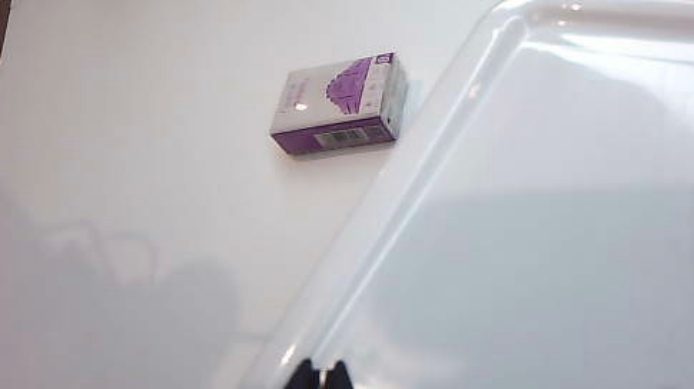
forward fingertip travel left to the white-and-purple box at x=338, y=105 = 10.7 inches
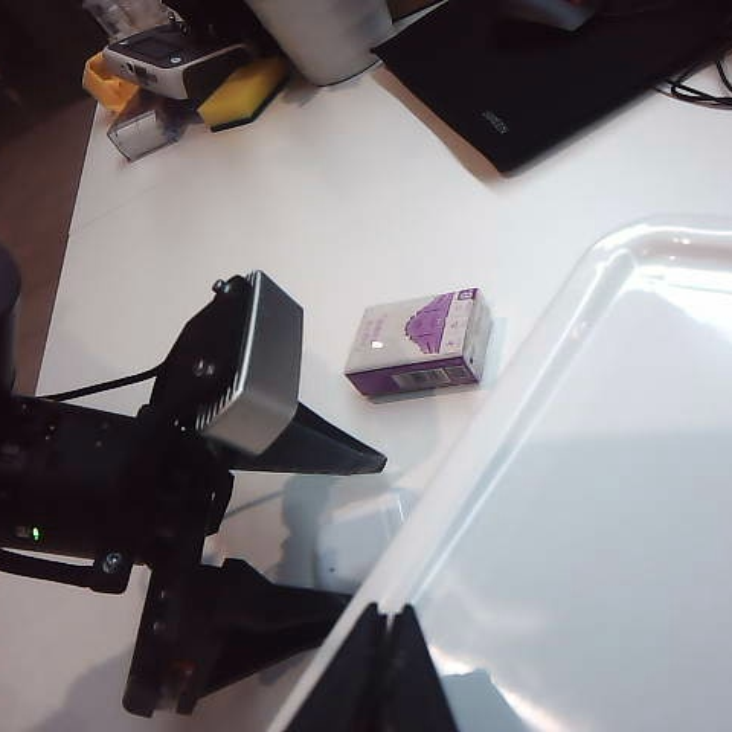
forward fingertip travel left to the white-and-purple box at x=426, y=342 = 10.5 inches
